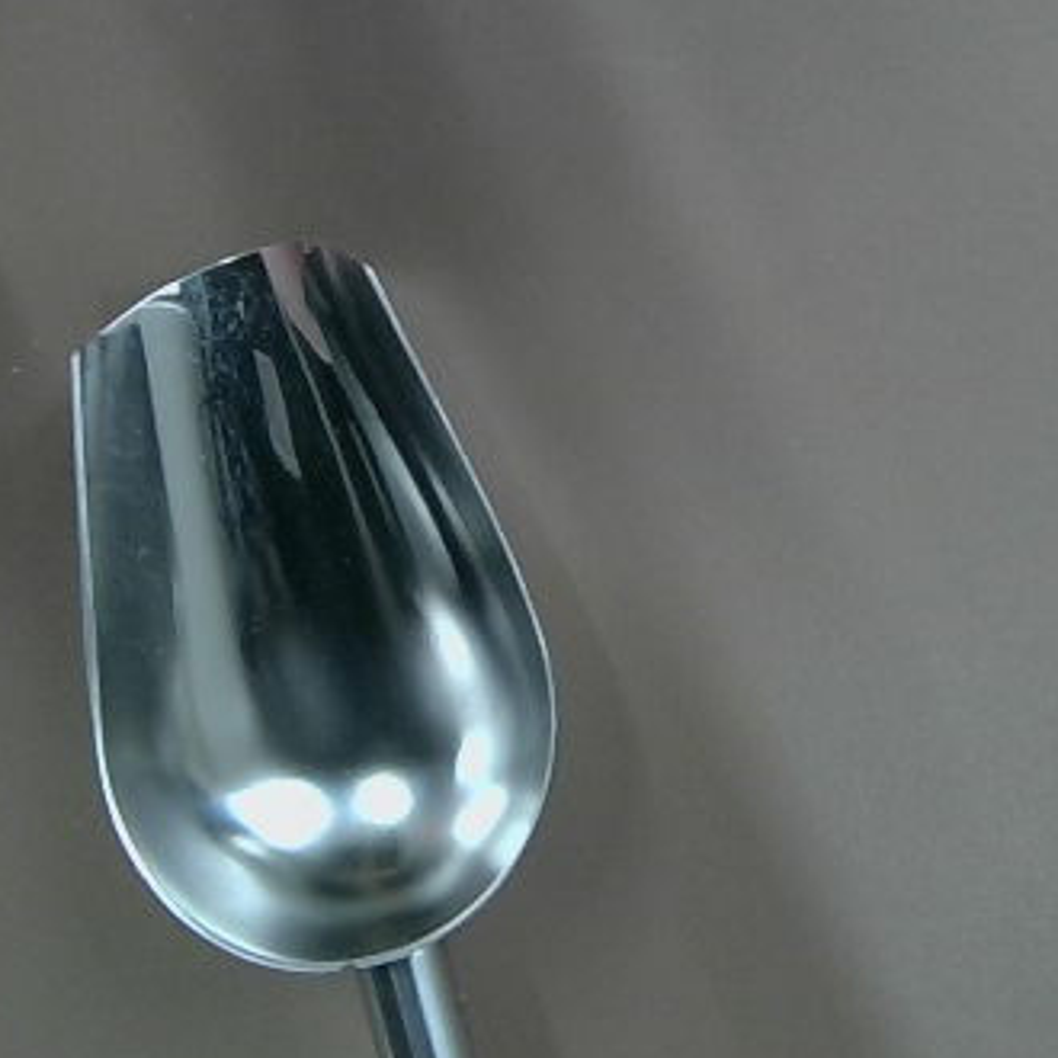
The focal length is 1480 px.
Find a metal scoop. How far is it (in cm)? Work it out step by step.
Pixel: (306, 629)
Edges: (98, 743), (553, 690)
Span in pixels = √((553 - 98)² + (743 - 690)²) = 458 px
Actual span ≈ 9.6 cm
Distance from the camera = focal length × actual span / span in pixels = 1480 × 9.6 / 458 = 31.0 cm
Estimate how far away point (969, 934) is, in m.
0.319
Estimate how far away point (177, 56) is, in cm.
32.3
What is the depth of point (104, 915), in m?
0.350
